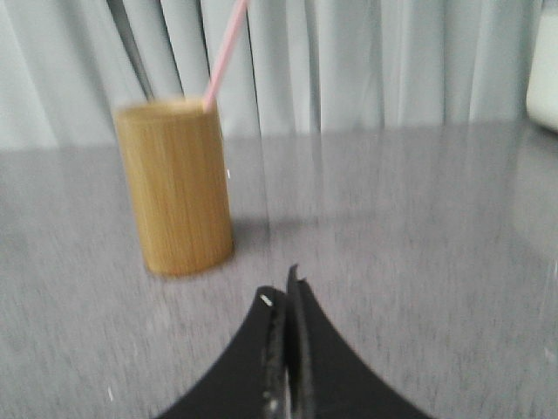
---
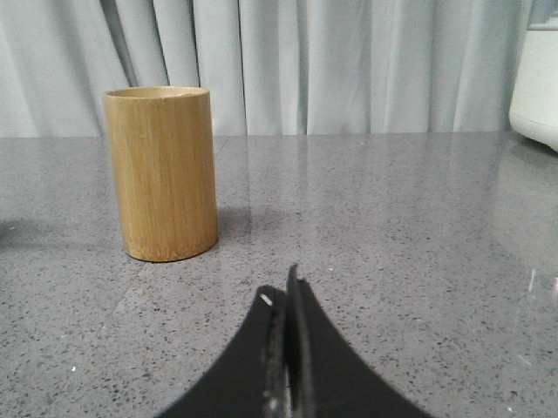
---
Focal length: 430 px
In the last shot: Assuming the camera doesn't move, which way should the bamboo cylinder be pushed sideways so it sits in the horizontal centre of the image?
right

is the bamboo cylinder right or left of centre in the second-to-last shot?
left

